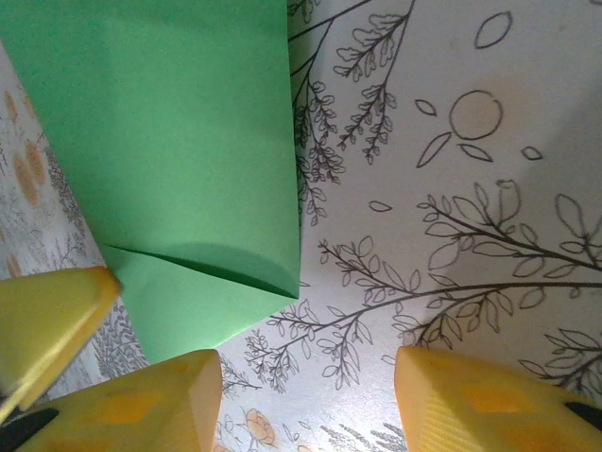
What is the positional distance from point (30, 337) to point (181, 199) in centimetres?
6.1

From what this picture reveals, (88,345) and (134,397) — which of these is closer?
(134,397)

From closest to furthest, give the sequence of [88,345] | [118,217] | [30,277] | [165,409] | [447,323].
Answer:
[165,409], [447,323], [30,277], [118,217], [88,345]

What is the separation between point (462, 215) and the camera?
0.074m

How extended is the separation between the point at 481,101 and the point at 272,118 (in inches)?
1.91

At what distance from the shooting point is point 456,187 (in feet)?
0.239

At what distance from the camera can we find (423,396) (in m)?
0.074

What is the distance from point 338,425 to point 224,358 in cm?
5.8

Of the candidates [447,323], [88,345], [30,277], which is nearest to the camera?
[447,323]

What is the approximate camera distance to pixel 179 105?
0.107 meters

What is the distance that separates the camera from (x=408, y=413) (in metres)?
0.084

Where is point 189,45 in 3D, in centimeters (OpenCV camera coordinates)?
(-2.9, -4.7, 9.7)

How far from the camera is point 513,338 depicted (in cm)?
7.4

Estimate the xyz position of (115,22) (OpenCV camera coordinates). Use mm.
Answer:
(-55, -61, 109)

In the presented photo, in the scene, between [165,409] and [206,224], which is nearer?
[165,409]

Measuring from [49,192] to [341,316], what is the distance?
0.232 metres

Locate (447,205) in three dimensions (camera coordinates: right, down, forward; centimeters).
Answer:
(3.0, -0.4, 7.5)

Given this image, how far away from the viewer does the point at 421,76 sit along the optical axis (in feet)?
0.233

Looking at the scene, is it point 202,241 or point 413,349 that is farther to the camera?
point 202,241

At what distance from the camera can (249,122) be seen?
0.097 m

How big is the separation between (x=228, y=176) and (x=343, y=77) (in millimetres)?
44

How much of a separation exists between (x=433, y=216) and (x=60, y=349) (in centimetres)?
12.1

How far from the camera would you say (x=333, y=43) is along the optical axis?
0.081 meters
